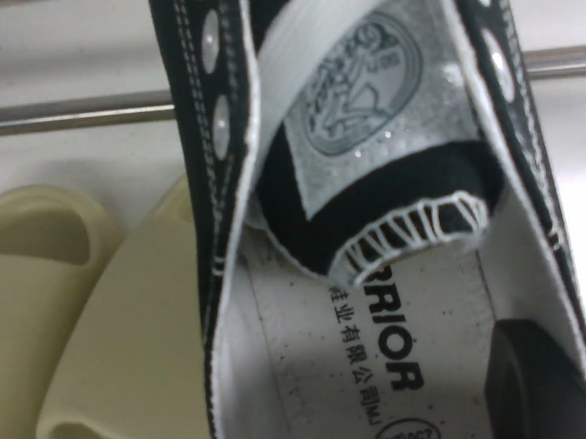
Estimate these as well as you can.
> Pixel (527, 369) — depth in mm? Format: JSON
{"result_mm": 92}
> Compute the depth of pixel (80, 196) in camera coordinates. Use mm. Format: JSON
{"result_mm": 272}
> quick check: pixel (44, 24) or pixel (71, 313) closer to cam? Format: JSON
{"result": "pixel (71, 313)"}
